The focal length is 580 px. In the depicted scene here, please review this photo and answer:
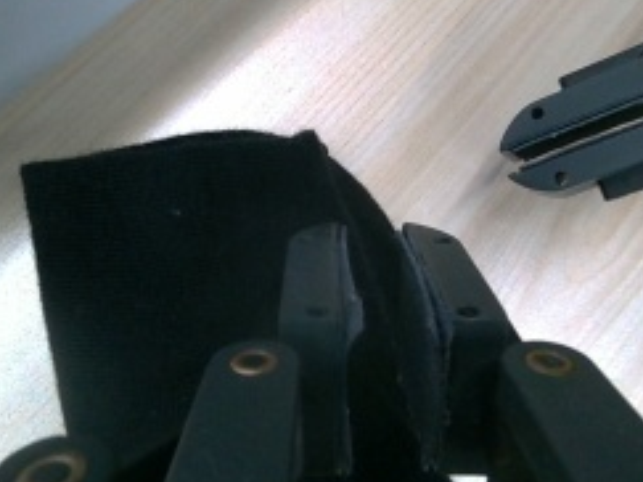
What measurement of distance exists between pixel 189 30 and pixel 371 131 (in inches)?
2.24

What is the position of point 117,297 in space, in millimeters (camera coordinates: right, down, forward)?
(-43, 12, 120)

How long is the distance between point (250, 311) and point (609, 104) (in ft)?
0.298

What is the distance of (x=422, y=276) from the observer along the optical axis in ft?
0.301

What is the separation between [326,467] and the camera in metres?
0.076

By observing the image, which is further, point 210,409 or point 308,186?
point 308,186

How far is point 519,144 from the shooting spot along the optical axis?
0.136 m

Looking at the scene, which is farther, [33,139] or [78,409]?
[33,139]

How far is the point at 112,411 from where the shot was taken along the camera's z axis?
117mm

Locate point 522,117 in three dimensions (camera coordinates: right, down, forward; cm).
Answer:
(4.7, -2.9, 13.5)

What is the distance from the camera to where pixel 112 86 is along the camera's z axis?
147 mm

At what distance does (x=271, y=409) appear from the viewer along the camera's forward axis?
0.063m

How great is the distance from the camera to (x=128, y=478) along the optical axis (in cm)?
6.0

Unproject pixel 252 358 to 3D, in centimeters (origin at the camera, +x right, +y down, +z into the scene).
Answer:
(-0.9, 1.5, 7.3)

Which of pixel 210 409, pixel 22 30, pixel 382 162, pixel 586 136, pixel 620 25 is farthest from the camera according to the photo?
pixel 620 25

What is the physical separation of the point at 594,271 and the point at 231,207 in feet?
0.375

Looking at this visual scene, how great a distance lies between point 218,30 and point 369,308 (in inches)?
3.61

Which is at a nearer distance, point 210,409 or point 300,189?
point 210,409

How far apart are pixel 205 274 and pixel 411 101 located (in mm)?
83

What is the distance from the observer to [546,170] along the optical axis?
0.436 feet

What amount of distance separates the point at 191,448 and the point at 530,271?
0.451 feet

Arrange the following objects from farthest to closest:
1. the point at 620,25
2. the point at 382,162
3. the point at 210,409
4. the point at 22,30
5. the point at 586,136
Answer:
the point at 620,25 > the point at 382,162 > the point at 586,136 > the point at 22,30 > the point at 210,409

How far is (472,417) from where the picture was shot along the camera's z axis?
0.079 meters
